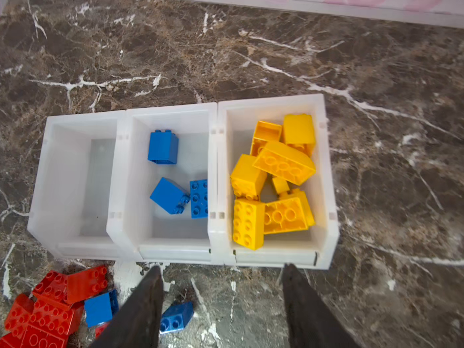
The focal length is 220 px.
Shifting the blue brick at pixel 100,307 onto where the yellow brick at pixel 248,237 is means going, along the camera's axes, 194 mm to the right, 107 mm up and 49 mm back.
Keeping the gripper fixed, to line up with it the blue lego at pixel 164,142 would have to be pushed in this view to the right.
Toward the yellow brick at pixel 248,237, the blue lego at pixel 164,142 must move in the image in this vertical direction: down.
